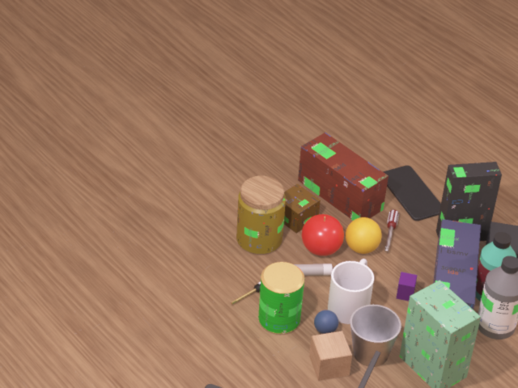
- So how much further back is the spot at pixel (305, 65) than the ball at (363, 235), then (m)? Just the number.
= 0.47
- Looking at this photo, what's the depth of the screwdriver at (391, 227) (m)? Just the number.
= 2.51
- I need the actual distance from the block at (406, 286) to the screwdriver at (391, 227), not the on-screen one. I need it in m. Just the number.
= 0.18
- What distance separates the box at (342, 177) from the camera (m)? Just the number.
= 2.50
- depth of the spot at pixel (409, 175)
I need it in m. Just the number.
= 2.63
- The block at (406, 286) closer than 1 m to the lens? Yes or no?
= no
